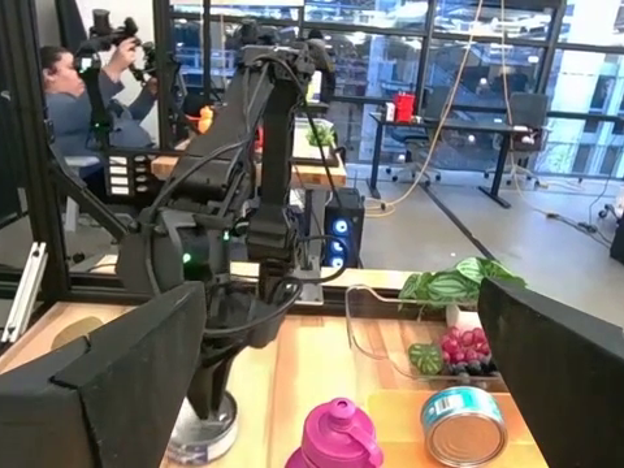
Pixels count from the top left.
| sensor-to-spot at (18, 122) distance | 1.9 feet |
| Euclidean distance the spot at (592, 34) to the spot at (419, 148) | 6.7 feet |
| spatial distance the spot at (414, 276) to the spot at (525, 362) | 2.2 feet |
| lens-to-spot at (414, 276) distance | 2.4 feet |
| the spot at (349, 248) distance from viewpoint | 8.3 feet |
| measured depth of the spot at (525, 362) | 0.3 feet |
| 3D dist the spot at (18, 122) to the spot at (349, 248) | 6.8 feet |
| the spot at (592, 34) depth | 13.9 feet |
